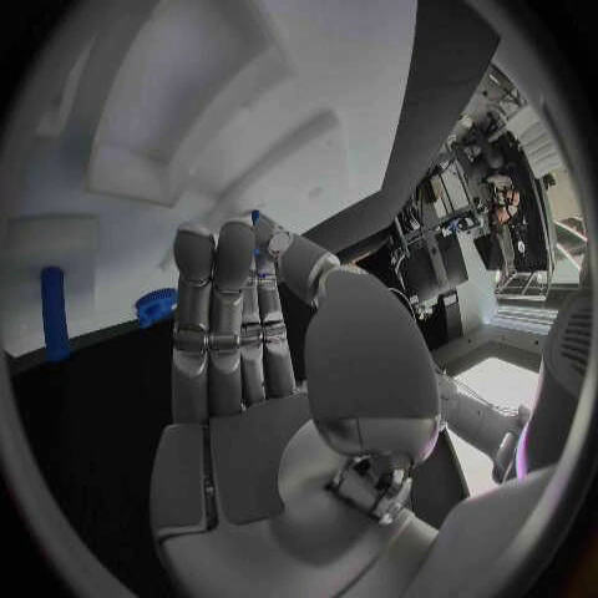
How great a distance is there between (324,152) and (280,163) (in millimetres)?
32

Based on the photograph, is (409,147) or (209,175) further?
(409,147)

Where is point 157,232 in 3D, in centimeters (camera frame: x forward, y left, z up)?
(9.1, 9.8, 3.7)

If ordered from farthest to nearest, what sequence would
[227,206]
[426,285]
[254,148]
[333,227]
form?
1. [426,285]
2. [333,227]
3. [227,206]
4. [254,148]

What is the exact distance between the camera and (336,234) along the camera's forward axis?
0.353 metres

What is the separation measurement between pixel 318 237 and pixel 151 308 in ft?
0.949

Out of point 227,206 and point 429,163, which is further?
point 429,163

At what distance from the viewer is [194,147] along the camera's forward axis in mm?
58

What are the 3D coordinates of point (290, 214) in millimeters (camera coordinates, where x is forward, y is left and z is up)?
(168, 4, 70)

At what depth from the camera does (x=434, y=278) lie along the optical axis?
0.917 meters

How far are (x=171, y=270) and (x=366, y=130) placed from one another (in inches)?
8.13

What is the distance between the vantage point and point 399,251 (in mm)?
1145

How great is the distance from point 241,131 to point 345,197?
154mm

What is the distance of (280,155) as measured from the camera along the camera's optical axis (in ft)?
0.284

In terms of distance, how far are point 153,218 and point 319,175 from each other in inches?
4.86

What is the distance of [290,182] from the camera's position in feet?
0.377

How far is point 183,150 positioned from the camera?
2.18 inches

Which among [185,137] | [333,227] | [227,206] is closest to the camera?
[185,137]

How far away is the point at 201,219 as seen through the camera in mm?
109

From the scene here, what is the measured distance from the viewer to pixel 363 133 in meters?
0.093

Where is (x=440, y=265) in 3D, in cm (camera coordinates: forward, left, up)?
(85.7, -97.9, 16.8)

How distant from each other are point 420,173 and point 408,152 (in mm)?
99

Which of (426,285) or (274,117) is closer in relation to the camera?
(274,117)
